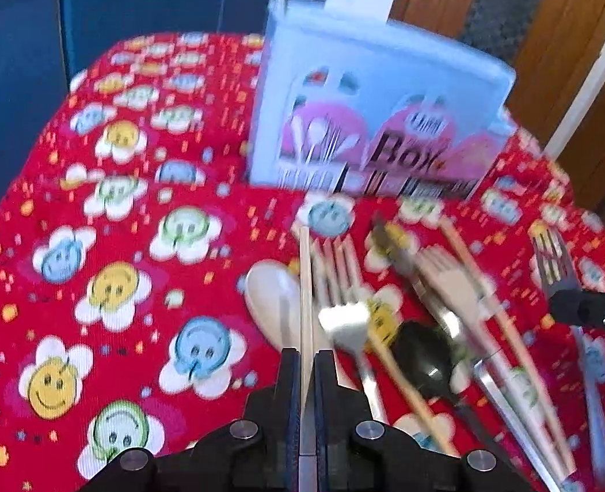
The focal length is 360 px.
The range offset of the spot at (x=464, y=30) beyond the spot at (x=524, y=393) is 0.990 m.
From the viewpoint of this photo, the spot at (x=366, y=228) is 0.220 m away.
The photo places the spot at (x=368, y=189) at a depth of 0.242 m.
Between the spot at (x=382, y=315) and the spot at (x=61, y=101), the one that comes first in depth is the spot at (x=382, y=315).
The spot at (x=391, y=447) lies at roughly 0.071 m from the camera.
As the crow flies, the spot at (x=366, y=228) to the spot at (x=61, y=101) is 0.598 m.
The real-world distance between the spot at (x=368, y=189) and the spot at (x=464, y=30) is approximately 1.381 m.
